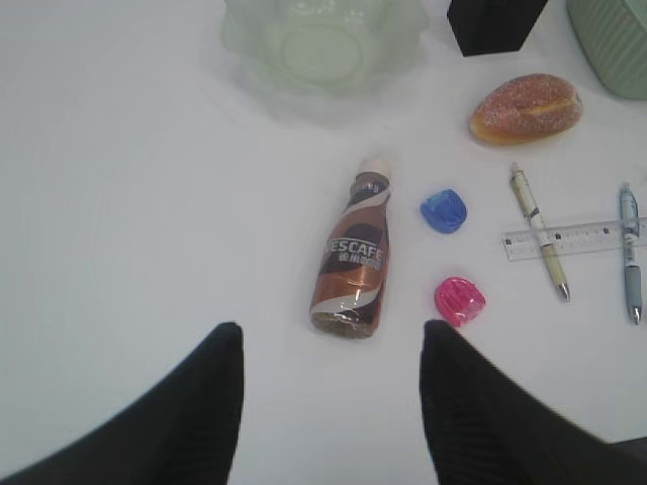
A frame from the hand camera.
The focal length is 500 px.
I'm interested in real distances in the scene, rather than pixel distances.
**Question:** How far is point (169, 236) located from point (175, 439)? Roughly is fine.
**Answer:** 0.41 meters

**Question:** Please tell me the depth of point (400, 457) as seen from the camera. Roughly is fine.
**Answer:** 0.39 meters

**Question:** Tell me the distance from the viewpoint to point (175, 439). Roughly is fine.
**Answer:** 0.07 meters

